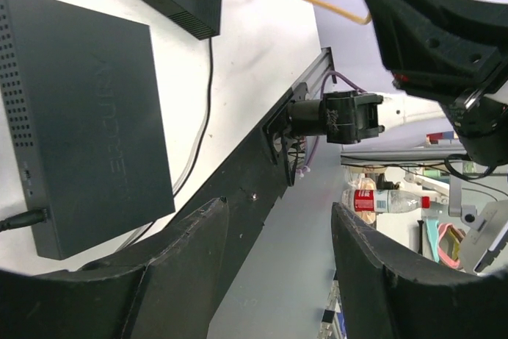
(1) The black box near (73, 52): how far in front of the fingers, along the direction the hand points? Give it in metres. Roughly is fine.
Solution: 0.10 metres
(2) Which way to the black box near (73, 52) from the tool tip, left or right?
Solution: Left
